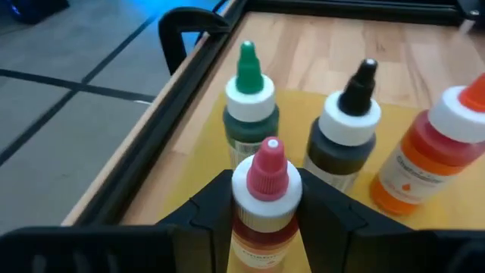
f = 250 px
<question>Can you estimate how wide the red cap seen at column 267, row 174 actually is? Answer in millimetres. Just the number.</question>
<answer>12</answer>
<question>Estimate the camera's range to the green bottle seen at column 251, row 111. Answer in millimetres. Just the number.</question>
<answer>134</answer>
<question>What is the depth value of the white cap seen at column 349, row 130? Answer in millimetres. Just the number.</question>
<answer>119</answer>
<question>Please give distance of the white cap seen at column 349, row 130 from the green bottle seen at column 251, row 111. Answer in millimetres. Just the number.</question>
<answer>51</answer>
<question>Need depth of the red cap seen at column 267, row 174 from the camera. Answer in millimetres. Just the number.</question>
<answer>81</answer>
